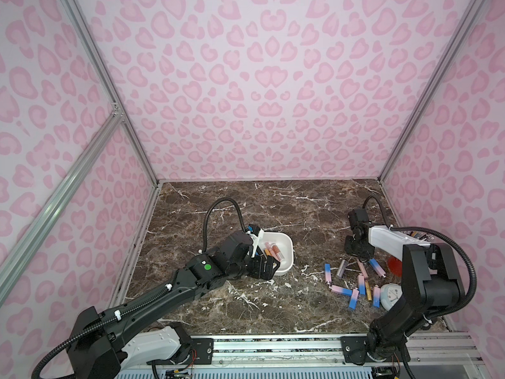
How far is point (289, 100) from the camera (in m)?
0.960
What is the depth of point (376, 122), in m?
1.037
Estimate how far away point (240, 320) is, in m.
0.814
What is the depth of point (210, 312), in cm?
83.4
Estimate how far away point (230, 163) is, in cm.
120.1
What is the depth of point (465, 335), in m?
0.787
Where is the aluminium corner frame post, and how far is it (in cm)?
(106, 77), 85.0 cm
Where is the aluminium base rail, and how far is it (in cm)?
(439, 349), 77.1 cm
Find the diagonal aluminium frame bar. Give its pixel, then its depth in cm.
(70, 181), 68.9 cm
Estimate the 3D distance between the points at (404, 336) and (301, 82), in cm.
87.0
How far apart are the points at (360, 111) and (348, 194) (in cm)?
38.6
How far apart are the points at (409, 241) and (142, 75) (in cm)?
101.4
